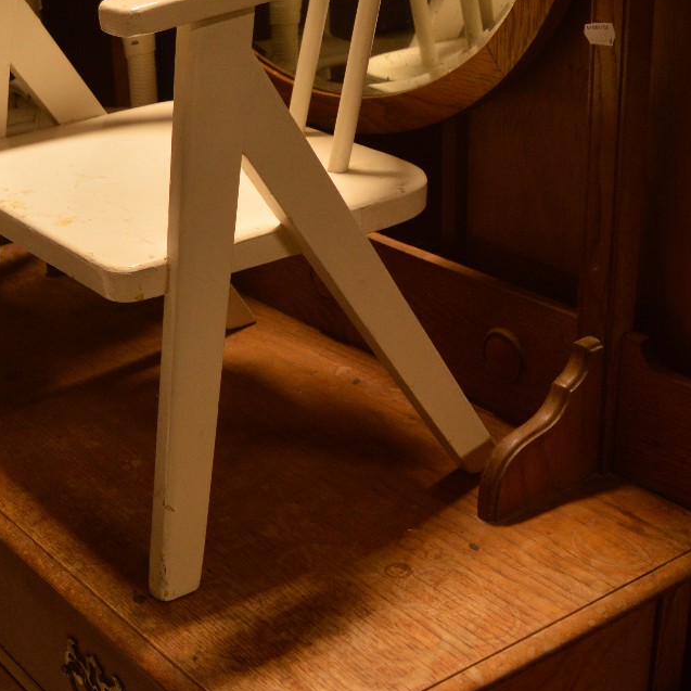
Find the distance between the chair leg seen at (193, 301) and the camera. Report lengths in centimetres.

147 centimetres

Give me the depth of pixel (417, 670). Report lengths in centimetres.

146 centimetres

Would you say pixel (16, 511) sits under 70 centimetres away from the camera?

No

